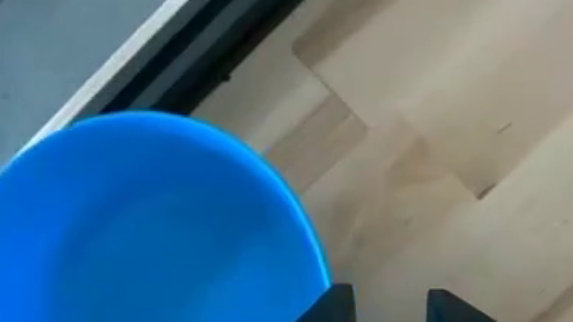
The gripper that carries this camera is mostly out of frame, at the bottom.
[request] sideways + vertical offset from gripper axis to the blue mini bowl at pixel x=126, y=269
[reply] Left by 3.5 inches; down by 1.0 inches.
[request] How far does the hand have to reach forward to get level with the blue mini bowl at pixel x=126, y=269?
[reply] Approx. 2.8 inches.
